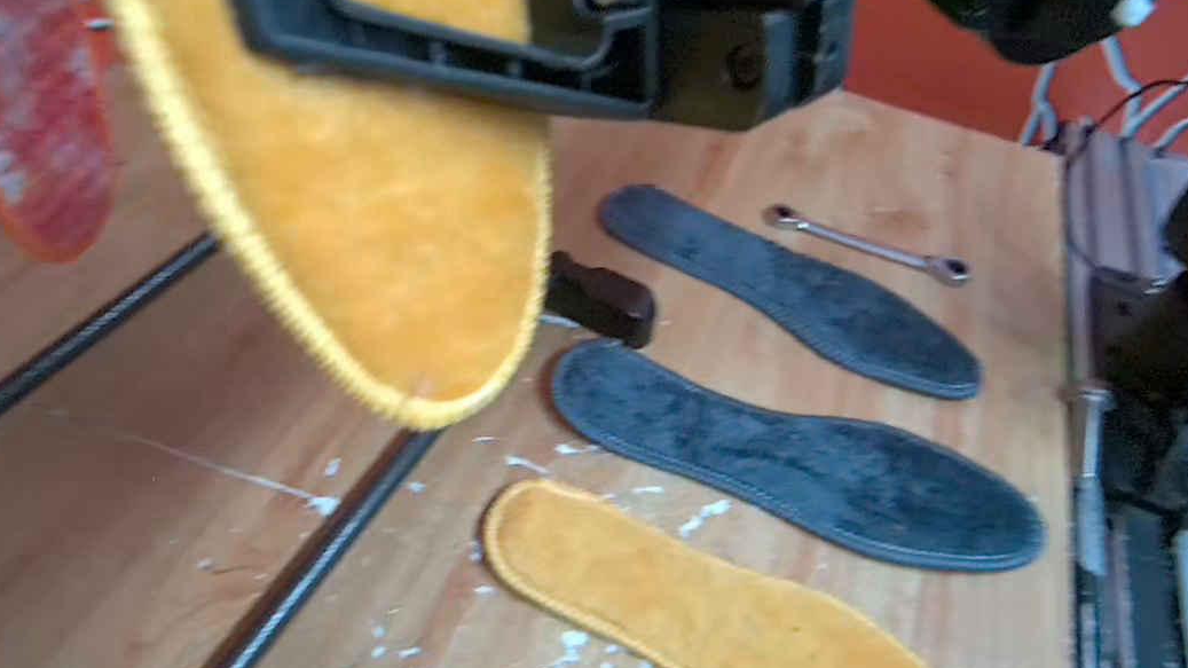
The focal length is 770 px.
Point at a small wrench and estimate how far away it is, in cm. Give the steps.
Position in the image: (942, 267)
Endpoints: (766, 209), (968, 277)
Size in pixels = √((968 − 766)² + (277 − 209)²) = 213 px
Real size ≈ 14.0 cm
Distance = focal length × real size / size in pixels = 770 × 14.0 / 213 = 50.6 cm
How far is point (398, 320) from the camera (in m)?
0.161
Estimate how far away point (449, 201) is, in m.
0.164
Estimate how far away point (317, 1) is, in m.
0.127
